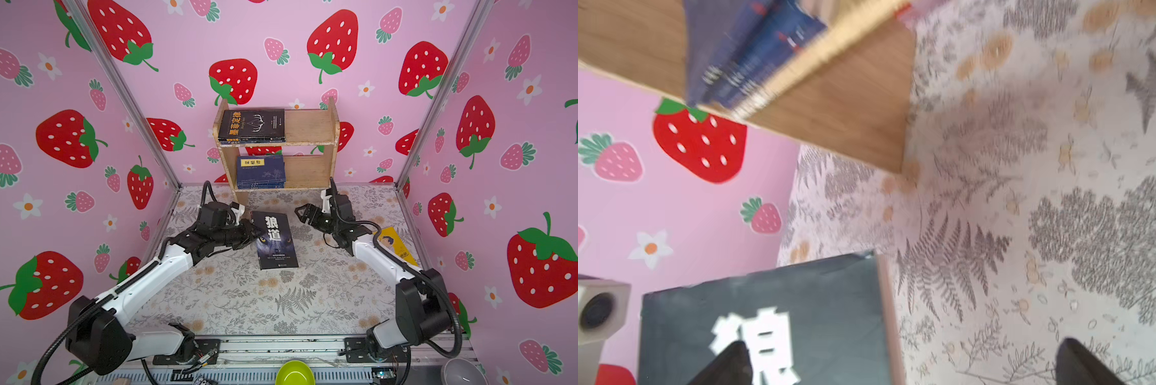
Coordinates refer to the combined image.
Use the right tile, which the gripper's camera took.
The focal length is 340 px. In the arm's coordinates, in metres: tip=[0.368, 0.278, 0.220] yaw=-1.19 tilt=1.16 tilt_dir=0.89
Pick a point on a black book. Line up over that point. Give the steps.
Black book: pixel (833, 343)
Where the gripper would land: (1149, 359)
Error right in the image ≈ -0.065 m
Error up in the image ≈ 0.005 m
Image right, in the arm's axes = (cos(yaw), sin(yaw)) = (cos(-1.19), sin(-1.19)) = (0.372, -0.928)
Image up, in the arm's axes = (-sin(yaw), cos(yaw)) = (0.928, 0.372)
Move = error right × image right + error up × image up = -0.065 × (0.372, -0.928) + 0.005 × (0.928, 0.372) = (-0.020, 0.062) m
Goal = tip + move = (0.368, 0.278) + (-0.020, 0.062) = (0.348, 0.340) m
Length of the move = √((-0.020)² + 0.062²) = 0.065 m
Lined up to begin with (within 0.02 m)? 0.065 ≥ 0.02, so no
